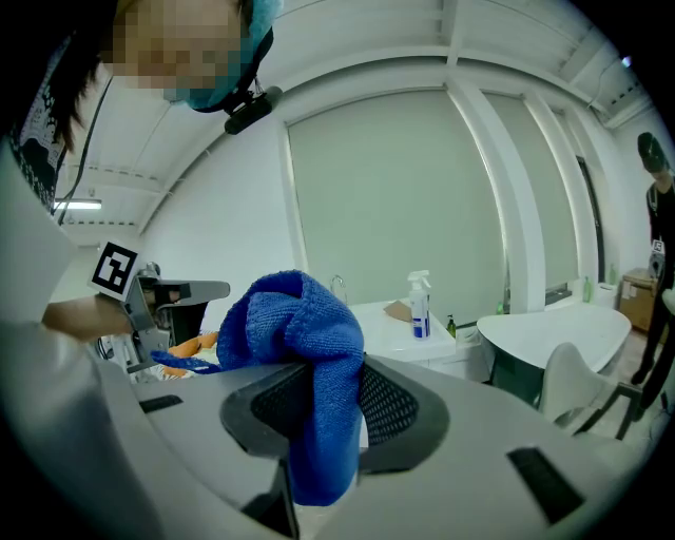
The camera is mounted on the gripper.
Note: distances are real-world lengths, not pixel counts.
**how far between the spot at (456, 226) and the spot at (240, 220)
Round it. Tell me briefly.**
It comes to 171 cm.

**If you measured straight from the spot at (256, 236) to the spot at (358, 276) with a ruler, what would you get? Round it. Tell me briefly.**
Straight line: 86 cm.

**From the camera, how far is the spot at (358, 276)? Round it. Tell me briefly.**
Roughly 114 cm from the viewpoint.

**How do the spot at (317, 332) and the spot at (256, 236) compare, which is closer to the camera? Tell me briefly.**
The spot at (317, 332) is closer to the camera.

**Does the camera see the spot at (456, 226) at a greater distance than the spot at (240, 220)?**
No

**Where along the depth axis is the spot at (381, 220), counting from the camera? Round it. Tell me briefly.**
Roughly 106 cm from the viewpoint.

**Find the depth of the spot at (347, 210). Round it. Tell me briefly.**
Looks like 110 cm.

**So how far is the spot at (347, 210) from the spot at (317, 332)? Round it. Tell me briefly.**
Close to 114 cm.

